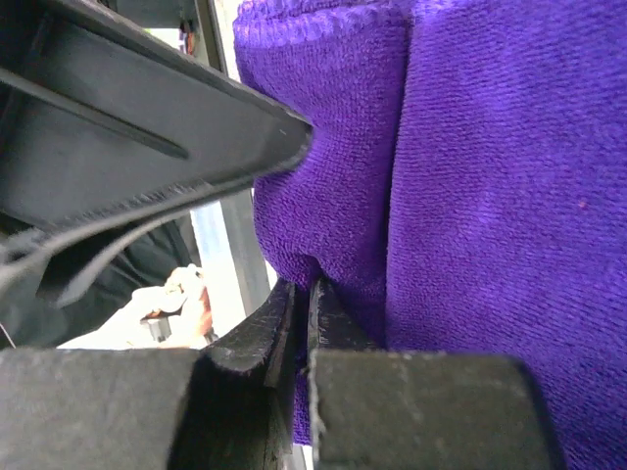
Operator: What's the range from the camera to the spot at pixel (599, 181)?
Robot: 6.6 cm
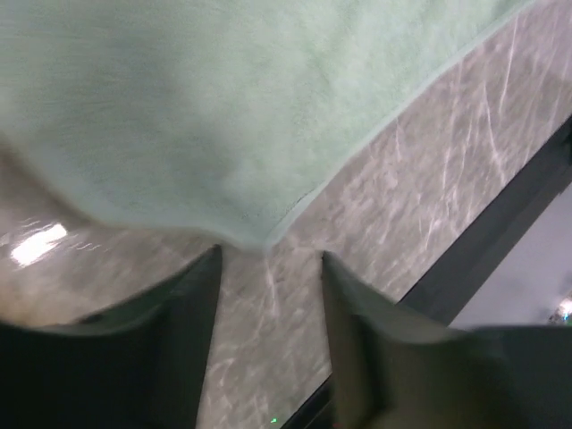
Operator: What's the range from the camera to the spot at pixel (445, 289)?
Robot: 40.6 cm
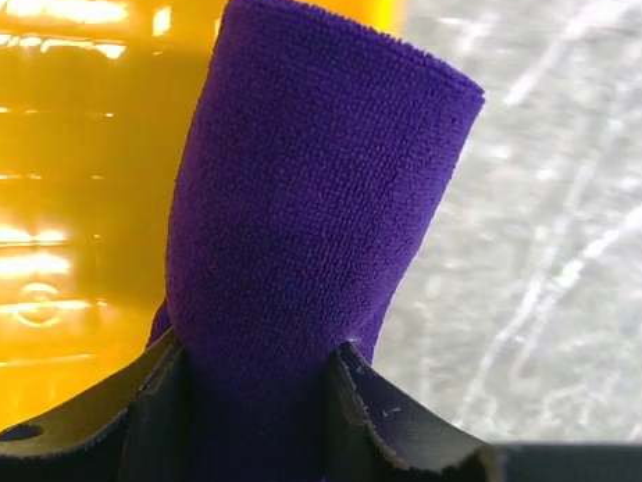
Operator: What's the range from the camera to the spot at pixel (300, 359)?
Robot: 11.6 cm
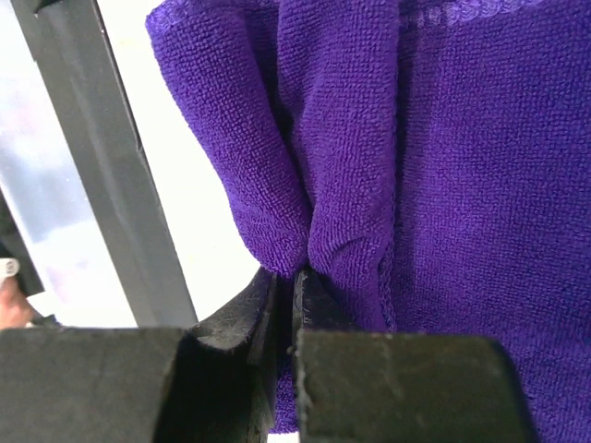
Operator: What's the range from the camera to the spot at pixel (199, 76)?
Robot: 9.7 cm
